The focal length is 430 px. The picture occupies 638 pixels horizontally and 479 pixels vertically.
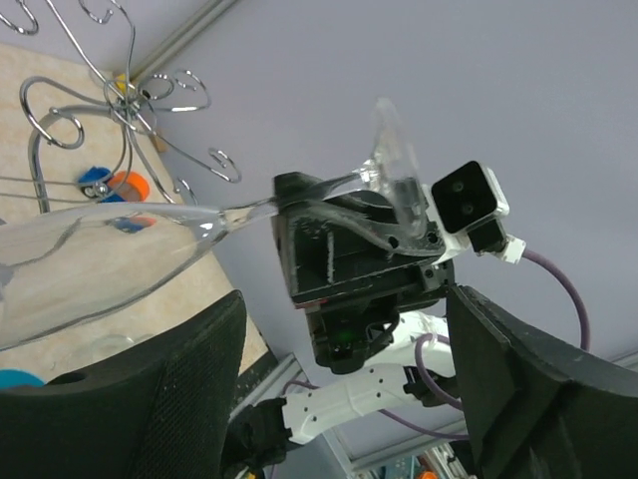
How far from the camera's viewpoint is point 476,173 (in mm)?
288

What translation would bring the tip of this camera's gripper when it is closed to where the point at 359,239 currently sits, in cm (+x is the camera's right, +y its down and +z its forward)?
(1.2, -1.9, 9.6)

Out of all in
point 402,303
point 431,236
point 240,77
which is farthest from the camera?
point 240,77

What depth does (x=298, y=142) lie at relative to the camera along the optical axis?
928 mm

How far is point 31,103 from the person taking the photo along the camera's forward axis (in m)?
0.752

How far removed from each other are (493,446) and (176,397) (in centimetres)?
7.3

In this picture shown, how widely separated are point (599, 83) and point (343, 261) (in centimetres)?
70.9

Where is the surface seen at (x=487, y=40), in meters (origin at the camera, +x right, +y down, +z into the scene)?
(0.308, -0.362, 0.758)

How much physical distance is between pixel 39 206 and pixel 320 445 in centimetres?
69.9

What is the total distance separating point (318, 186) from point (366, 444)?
949 millimetres

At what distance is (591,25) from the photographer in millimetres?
693

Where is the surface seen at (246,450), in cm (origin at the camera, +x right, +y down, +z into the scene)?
(-10.6, 31.3, 64.5)

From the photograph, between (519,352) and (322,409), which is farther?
(322,409)

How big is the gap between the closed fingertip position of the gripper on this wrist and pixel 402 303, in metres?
0.215

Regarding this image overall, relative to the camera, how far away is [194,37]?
0.964 m

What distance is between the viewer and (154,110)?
104.2 cm

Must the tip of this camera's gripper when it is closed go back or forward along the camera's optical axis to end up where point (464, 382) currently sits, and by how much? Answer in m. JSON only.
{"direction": "back", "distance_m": 0.024}

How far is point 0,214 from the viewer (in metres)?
0.615

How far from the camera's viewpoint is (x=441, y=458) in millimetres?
1066

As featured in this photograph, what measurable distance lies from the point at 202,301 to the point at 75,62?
1.787ft

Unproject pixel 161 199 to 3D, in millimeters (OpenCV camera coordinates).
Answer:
(-322, -83, 914)

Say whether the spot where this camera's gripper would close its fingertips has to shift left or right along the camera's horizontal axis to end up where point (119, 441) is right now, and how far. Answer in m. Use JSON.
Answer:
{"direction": "left", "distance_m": 0.042}

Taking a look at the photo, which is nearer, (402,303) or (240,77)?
(402,303)

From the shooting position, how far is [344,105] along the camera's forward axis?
878mm

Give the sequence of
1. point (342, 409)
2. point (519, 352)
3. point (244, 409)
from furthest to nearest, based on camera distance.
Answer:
point (244, 409) → point (342, 409) → point (519, 352)

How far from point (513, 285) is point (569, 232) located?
143mm

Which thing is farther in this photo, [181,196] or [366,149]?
[181,196]
